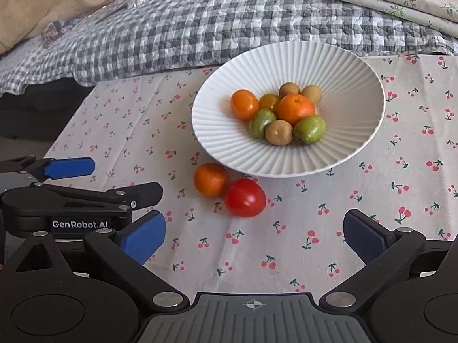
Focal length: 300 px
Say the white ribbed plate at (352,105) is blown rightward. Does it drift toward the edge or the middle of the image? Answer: the edge
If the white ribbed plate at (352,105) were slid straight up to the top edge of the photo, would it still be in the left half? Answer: no
